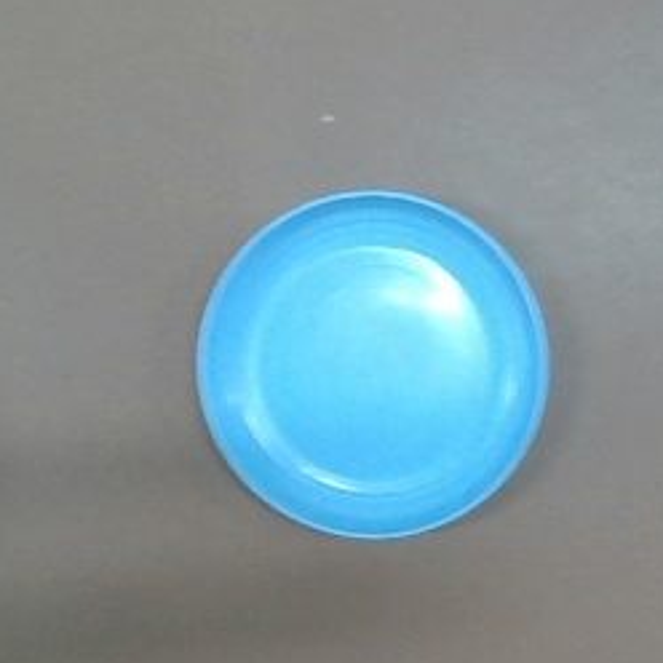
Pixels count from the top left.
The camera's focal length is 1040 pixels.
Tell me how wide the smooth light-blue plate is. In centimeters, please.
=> 19.8cm.
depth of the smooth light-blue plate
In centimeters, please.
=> 59.9cm.
